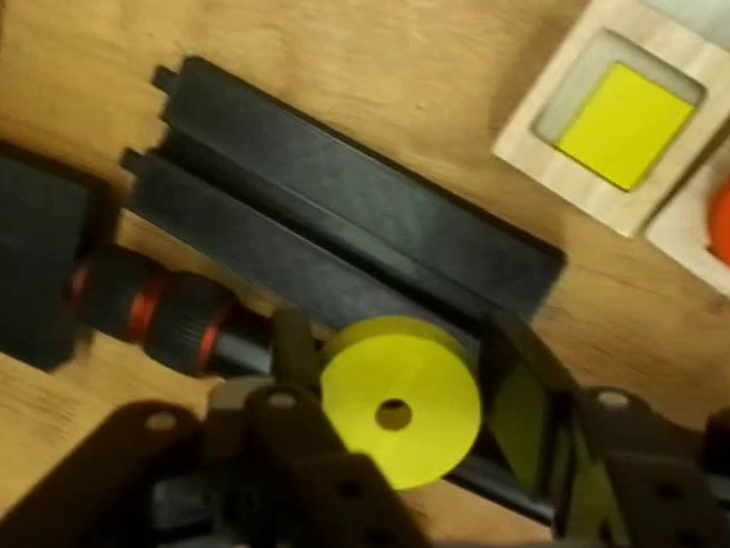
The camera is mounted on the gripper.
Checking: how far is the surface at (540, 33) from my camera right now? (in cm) About 28.3 cm from the camera.
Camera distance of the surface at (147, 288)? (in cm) Roughly 29.7 cm.
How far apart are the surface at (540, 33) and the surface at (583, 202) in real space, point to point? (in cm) I'd say 5.8 cm.
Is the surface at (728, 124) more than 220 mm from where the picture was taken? Yes
